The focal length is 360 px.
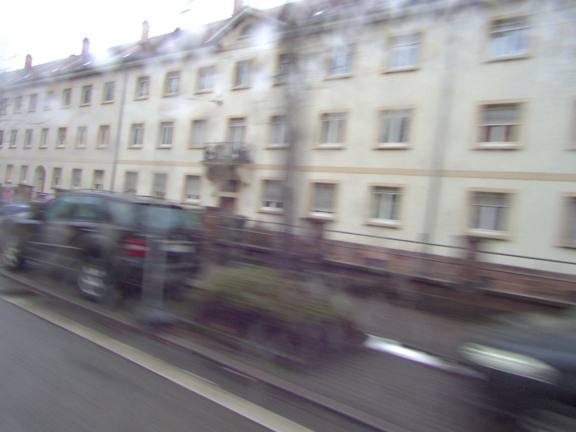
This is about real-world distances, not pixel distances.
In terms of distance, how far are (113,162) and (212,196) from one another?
9359 millimetres

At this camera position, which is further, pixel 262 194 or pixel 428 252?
pixel 262 194

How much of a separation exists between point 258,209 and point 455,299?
11409 millimetres

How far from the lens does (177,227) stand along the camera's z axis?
6.25 m

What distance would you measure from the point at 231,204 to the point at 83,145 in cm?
1468

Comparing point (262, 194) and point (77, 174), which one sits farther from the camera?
point (77, 174)

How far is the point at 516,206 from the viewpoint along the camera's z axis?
12147 mm

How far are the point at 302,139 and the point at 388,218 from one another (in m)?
10.5

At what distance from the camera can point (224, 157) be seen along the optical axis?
1861 cm

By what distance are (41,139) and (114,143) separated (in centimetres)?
1007

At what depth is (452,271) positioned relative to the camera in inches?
508

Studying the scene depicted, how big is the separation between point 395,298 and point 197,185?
14431 mm

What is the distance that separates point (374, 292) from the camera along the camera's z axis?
321 inches

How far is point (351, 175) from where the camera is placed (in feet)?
49.8

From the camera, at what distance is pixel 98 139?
2478 cm

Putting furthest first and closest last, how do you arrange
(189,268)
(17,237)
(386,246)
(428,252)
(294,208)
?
1. (386,246)
2. (428,252)
3. (17,237)
4. (189,268)
5. (294,208)

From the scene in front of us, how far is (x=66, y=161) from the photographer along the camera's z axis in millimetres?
26652

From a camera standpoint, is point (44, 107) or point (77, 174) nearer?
point (77, 174)

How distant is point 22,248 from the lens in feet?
22.6

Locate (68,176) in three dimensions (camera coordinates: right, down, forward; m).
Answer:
(-16.39, -2.81, 26.40)

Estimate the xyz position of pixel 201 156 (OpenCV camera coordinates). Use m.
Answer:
(-4.78, -3.17, 19.65)

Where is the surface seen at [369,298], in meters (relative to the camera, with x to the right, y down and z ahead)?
(1.85, 1.81, 8.14)

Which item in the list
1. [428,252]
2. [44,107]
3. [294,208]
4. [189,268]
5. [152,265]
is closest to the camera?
[294,208]
